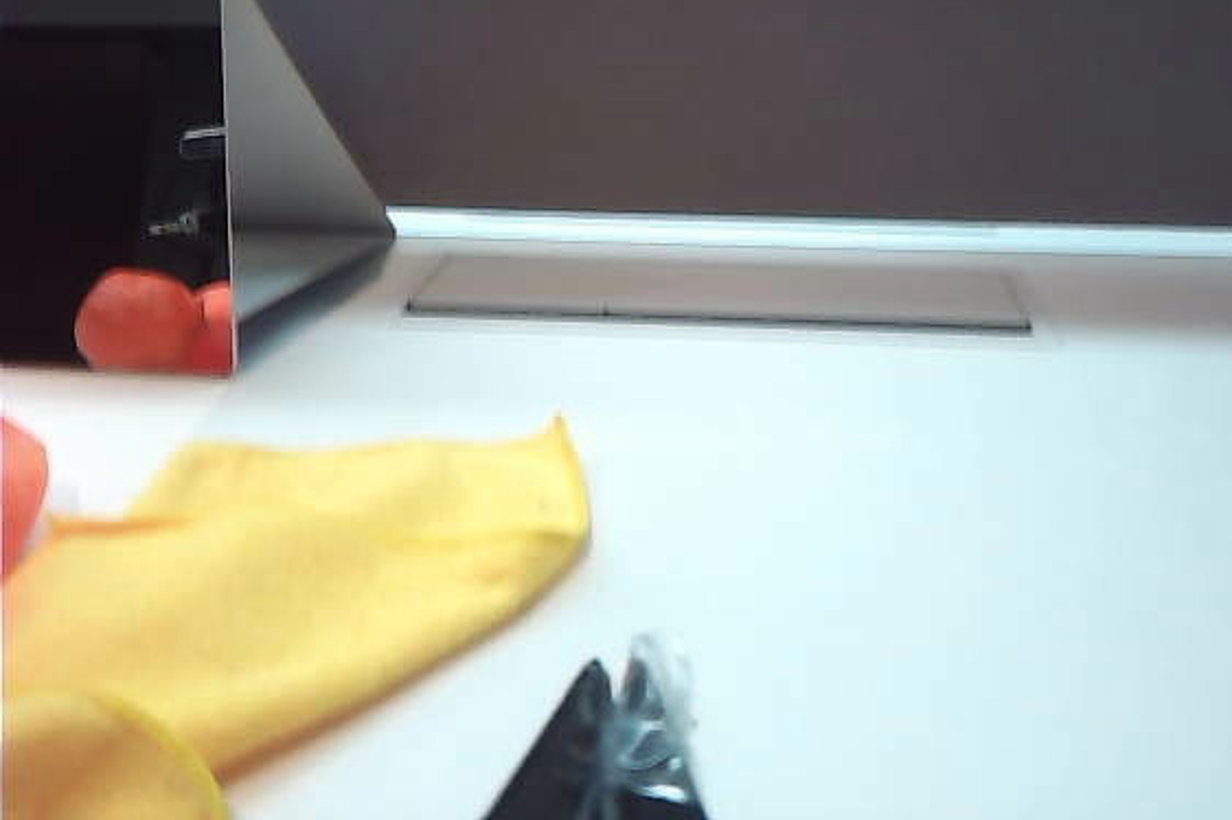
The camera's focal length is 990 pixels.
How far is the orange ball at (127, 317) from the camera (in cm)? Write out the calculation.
Actual size ≈ 6.6 cm
Opposite edges: (78, 315), (200, 322)
Size in the image = √((200 − 78)² + (322 − 315)²) = 122 px
Depth = focal length × actual size / size in the image = 990 × 6.6 / 122 = 53.6 cm
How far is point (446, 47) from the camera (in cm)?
66.0
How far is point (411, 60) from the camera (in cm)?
66.5
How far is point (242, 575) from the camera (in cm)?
33.8
